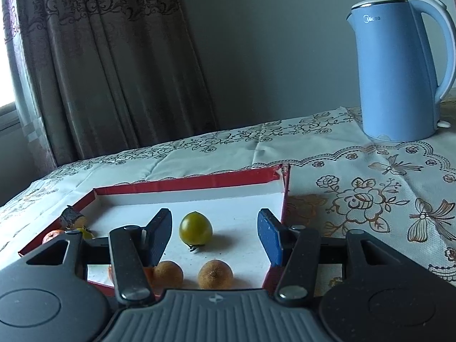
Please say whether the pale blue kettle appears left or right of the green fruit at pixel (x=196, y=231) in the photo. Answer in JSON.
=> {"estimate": "right"}
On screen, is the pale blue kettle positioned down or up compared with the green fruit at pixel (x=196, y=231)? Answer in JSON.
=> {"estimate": "up"}
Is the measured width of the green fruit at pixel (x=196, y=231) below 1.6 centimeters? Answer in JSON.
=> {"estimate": false}
